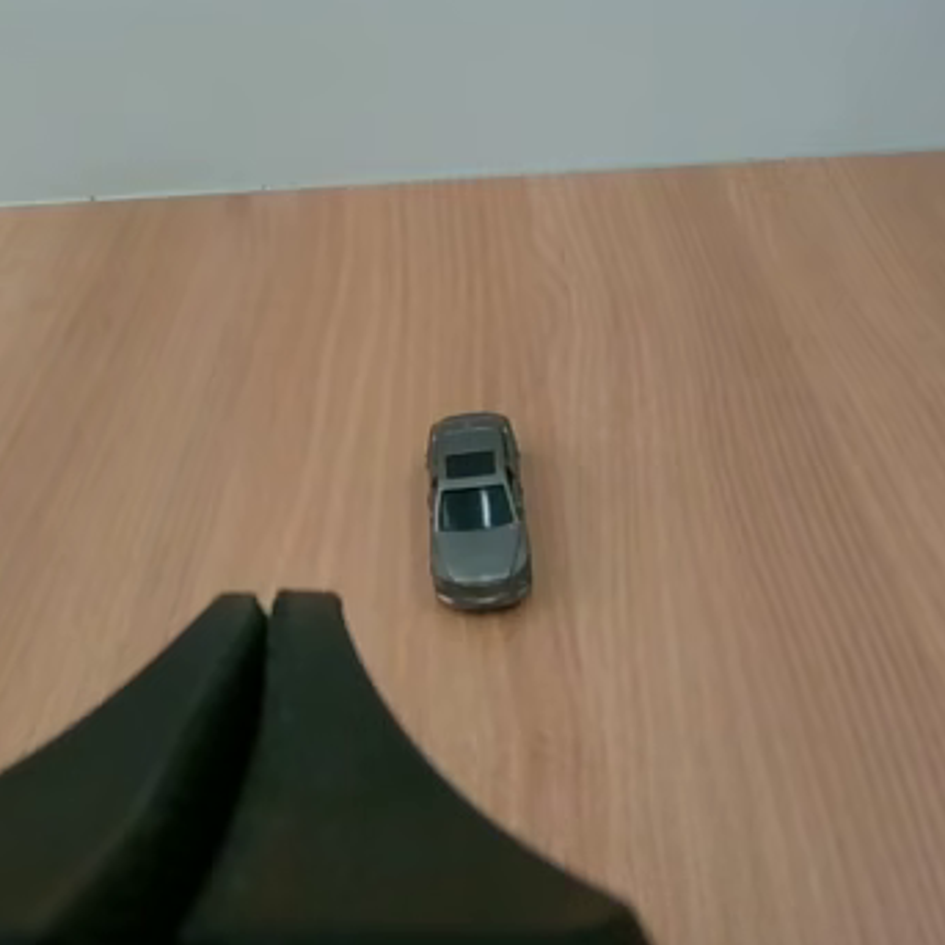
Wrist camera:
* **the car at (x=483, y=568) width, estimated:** 26 mm
